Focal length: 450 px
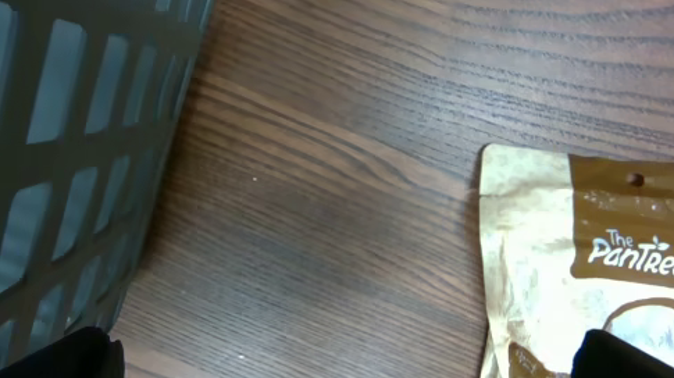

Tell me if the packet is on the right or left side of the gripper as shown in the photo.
Right.
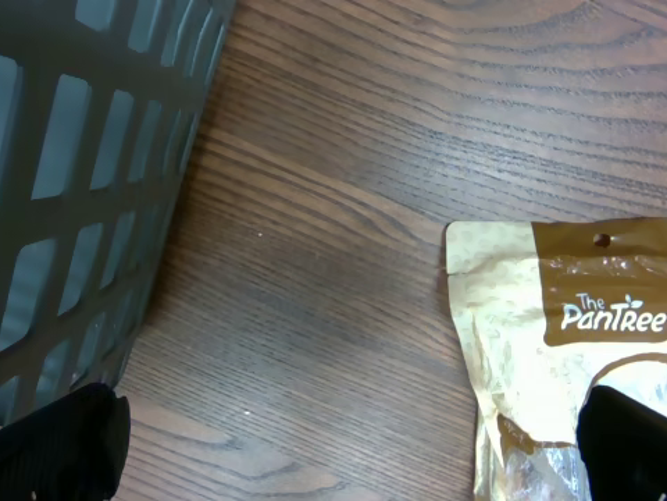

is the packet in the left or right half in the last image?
Right.
